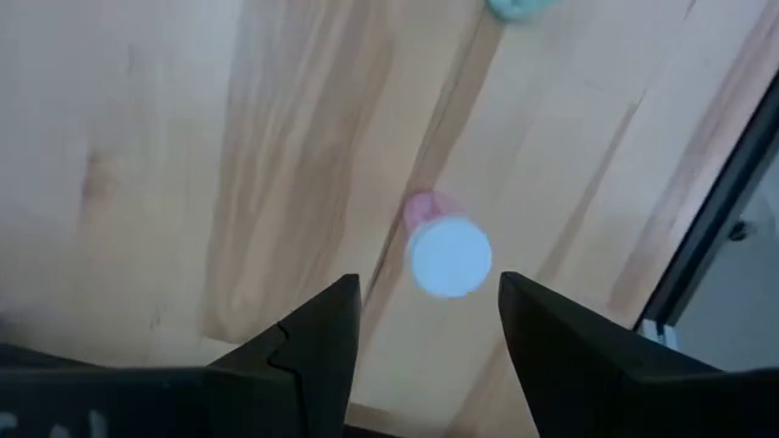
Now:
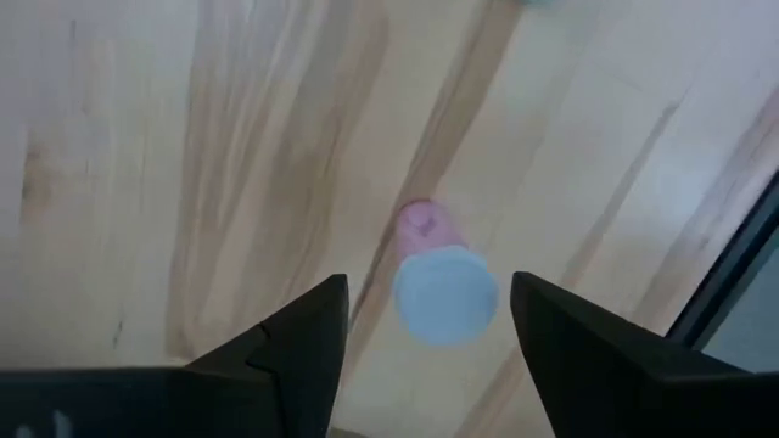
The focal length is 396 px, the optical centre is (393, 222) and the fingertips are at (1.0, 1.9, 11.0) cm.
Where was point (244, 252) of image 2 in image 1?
[271, 240]
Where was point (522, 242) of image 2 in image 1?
[511, 230]
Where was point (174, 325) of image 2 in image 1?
[209, 308]
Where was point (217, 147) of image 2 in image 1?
[250, 147]
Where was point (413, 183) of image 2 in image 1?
[417, 176]
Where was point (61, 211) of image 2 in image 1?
[114, 208]
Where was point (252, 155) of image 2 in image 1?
[280, 153]
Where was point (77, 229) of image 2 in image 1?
[127, 224]
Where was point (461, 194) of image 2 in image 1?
[459, 186]
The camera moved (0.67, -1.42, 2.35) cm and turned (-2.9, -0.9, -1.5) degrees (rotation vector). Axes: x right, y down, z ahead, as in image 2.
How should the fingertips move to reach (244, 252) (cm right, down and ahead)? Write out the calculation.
In image 1: (271, 240)
Lens distortion: small
Corrected for the turn = (271, 240) rotated by (2.9, 0.9, 1.5) degrees = (278, 217)
Shift in y = 217 − 252 = -35 px
Pixels from centre = 217 − 222 = -5 px
Depth = (focal length × move down − pixels from centre × move ahead) / shift = (396 × (-1.42) − (-5) × 2.35) / (-35) = (-562.32 − (-11.75)) / (-35) = -550.57 / (-35) = 15.7 cm
Right of the camera = (x − centre x) × depth / focal length = (244 − 393) × 15.7 / 396 = -5.9 cm
Down from the camera = (y − centre y) × depth / focal length = (252 − 222) × 15.7 / 396 = 1.2 cm
Offset = (right, down, depth) − fingertips = (-5.9, 1.2, 15.7) − (1.0, 1.9, 11.0) = (-6.9, -0.7, 4.7) cm
Would the fingertips close on that exact spot? no
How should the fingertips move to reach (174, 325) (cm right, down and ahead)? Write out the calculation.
In image 1: (209, 308)
Lens distortion: small
Corrected for the turn = (209, 308) rotated by (2.9, 0.9, 1.5) degrees = (216, 282)
Shift in y = 282 − 325 = -43 px
Pixels from centre = 282 − 222 = 60 px
Depth = (focal length × move down − pixels from centre × move ahead) / shift = (396 × (-1.42) − 60 × 2.35) / (-43) = (-562.32 − 141) / (-43) = -703.32 / (-43) = 16.4 cm
Right of the camera = (x − centre x) × depth / focal length = (174 − 393) × 16.4 / 396 = -9.1 cm
Down from the camera = (y − centre y) × depth / focal length = (325 − 222) × 16.4 / 396 = 4.3 cm
Offset = (right, down, depth) − fingertips = (-9.1, 4.3, 16.4) − (1.0, 1.9, 11.0) = (-10.1, 2.4, 5.4) cm
Would the fingertips close on that exact spot? no
